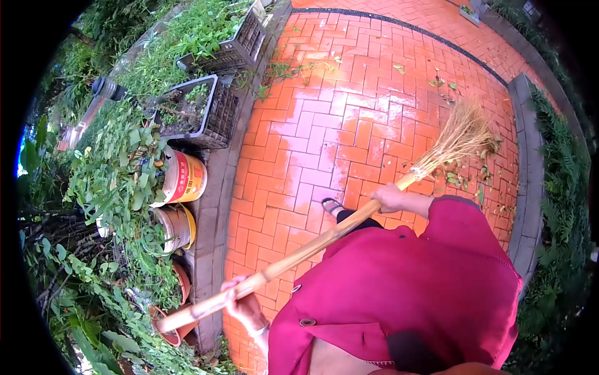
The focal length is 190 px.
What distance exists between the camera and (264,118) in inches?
50.55

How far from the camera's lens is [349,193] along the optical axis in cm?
118.2

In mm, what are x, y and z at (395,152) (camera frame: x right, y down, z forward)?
(540, -290, 1136)

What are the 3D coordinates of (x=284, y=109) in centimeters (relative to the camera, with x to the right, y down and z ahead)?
(-19.2, -62.1, 125.7)

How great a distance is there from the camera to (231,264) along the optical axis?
1.325 m

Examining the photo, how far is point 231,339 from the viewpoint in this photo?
1.344 meters

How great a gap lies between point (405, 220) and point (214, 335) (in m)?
1.814

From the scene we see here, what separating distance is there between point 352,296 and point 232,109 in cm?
104.5

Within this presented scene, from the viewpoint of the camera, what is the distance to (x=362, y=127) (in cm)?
117.7

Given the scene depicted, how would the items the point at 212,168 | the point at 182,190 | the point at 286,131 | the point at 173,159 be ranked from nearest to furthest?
the point at 173,159
the point at 182,190
the point at 212,168
the point at 286,131

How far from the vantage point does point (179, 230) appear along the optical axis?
33.22 inches

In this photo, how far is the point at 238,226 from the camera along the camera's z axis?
51.92 inches

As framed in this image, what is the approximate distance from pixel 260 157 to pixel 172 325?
115.9 centimetres

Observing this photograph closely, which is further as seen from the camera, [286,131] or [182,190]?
[286,131]

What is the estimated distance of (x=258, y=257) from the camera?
1.273m

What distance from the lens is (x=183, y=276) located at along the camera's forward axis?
2.961ft

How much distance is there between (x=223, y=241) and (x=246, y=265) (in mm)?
251

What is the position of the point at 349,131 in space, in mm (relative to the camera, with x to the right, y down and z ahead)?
(243, -427, 1193)

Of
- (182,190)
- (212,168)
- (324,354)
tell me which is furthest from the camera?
(212,168)

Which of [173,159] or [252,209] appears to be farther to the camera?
[252,209]

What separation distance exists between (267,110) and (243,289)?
1258mm

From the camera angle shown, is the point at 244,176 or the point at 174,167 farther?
the point at 244,176

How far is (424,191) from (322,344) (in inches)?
46.29
